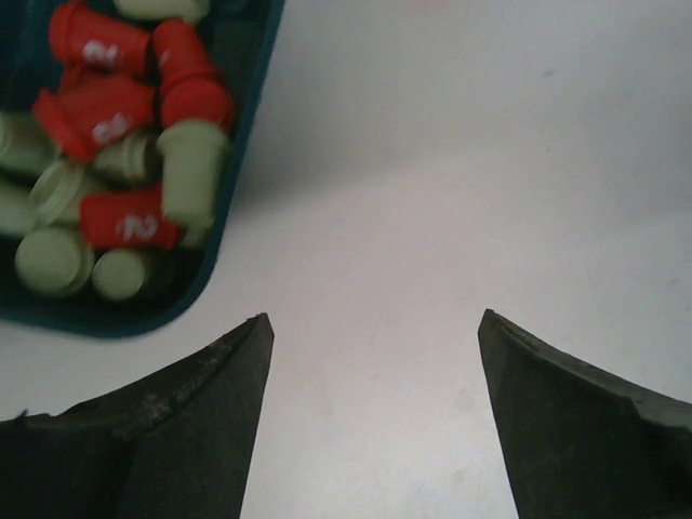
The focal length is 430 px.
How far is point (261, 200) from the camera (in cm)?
25.7
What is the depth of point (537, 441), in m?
0.096
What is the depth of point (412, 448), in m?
0.269
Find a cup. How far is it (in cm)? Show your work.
Pixel: (193, 146)
Edge pixels: (176, 220), (201, 120)
Apparent size = √((201 − 176)² + (220 − 120)²) = 103 px
True size ≈ 4.8 cm
Depth = focal length × true size / apparent size = 430 × 4.8 / 103 = 20.0 cm
